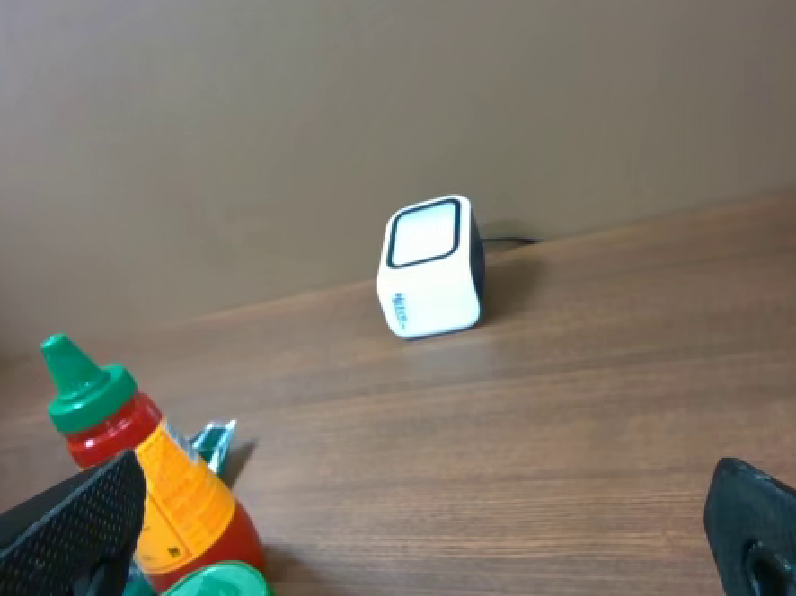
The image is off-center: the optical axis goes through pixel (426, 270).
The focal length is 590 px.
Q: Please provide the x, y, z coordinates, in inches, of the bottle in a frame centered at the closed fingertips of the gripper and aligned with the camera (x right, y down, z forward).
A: (-4.8, 4.2, 8.4)
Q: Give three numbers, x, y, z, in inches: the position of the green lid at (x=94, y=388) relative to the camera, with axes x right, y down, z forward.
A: (-6.4, 2.3, 11.2)
